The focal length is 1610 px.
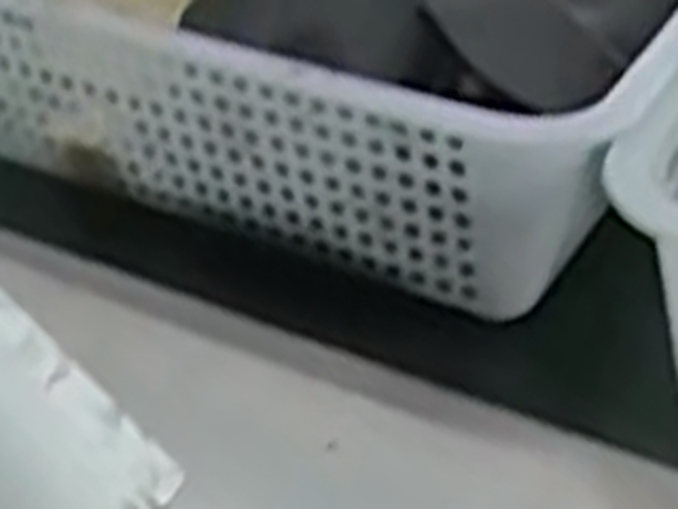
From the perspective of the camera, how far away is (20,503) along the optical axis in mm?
237

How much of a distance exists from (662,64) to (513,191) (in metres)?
0.071

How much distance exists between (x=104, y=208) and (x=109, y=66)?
0.086 metres

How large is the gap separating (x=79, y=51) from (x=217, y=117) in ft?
0.246

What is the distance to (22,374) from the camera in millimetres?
245

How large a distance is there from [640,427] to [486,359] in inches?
2.87

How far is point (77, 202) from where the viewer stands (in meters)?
0.741

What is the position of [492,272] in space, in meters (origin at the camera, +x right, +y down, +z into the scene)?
(0.060, 0.007, 0.622)

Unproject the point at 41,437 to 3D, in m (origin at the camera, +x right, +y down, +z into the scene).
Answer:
(-0.044, 0.027, 0.242)

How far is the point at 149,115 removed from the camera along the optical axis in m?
0.636

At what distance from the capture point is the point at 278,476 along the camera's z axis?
51.2 centimetres

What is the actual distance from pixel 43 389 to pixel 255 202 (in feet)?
1.342

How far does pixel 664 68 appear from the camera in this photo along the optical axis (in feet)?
1.897

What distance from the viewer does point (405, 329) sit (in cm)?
66.9

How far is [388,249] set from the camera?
0.633m

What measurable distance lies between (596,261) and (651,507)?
123 mm

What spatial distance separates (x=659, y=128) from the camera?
1.834ft

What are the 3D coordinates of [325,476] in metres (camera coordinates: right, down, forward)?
(-0.004, 0.071, 0.520)
